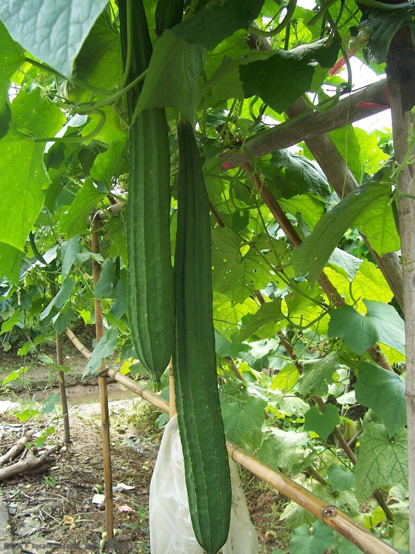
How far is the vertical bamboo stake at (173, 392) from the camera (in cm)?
133.8
